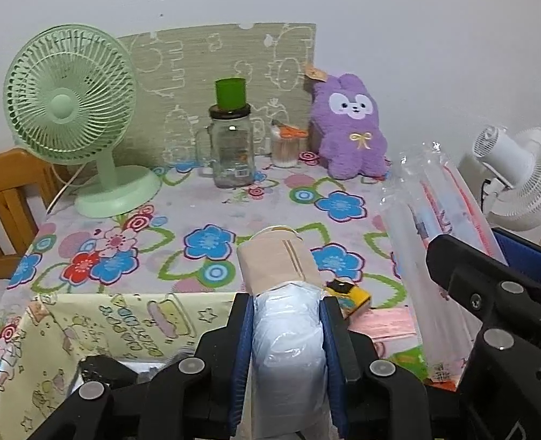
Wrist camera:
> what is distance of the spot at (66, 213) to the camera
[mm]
Around 532 millimeters
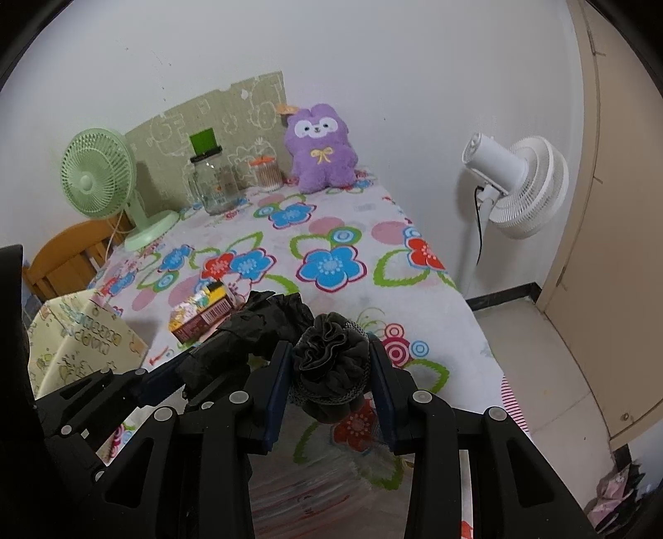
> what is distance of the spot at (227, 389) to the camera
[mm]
Around 125 millimeters
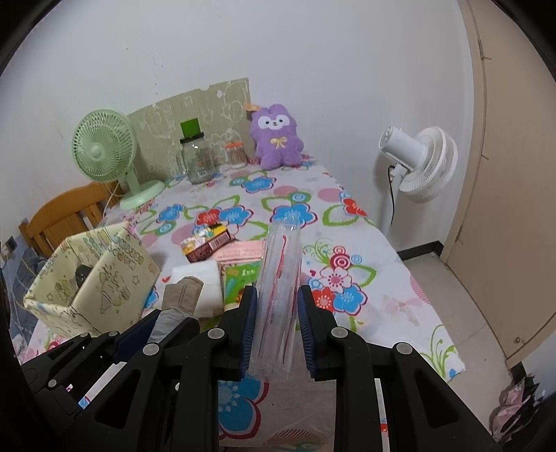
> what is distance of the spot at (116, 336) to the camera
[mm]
Around 100 millimeters
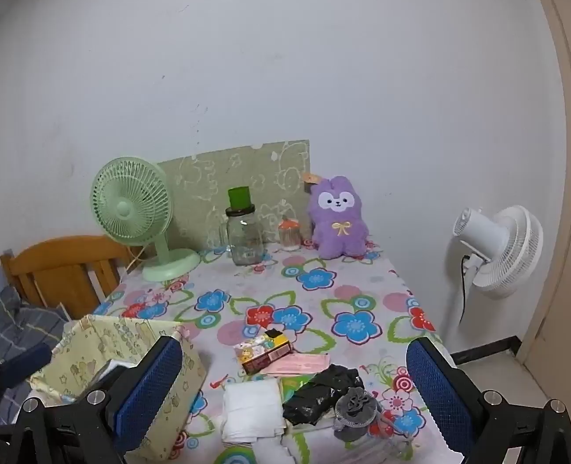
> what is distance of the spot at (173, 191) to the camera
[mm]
Around 748 millimeters
